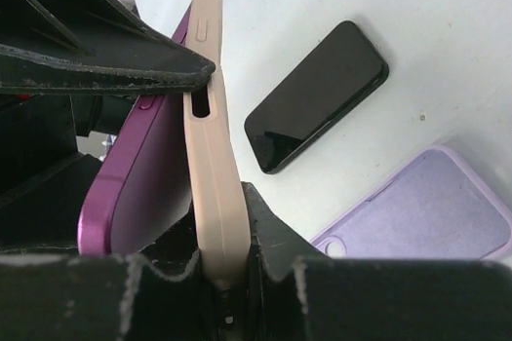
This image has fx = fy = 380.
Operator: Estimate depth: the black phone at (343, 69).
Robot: It's about 31.6cm away.
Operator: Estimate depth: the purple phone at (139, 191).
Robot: It's about 9.8cm away.
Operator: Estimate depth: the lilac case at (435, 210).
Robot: It's about 24.6cm away.
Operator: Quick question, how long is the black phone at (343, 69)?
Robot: I'd put the black phone at (343, 69) at 14.5cm.
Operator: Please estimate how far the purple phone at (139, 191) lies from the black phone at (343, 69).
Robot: Close to 25.8cm.
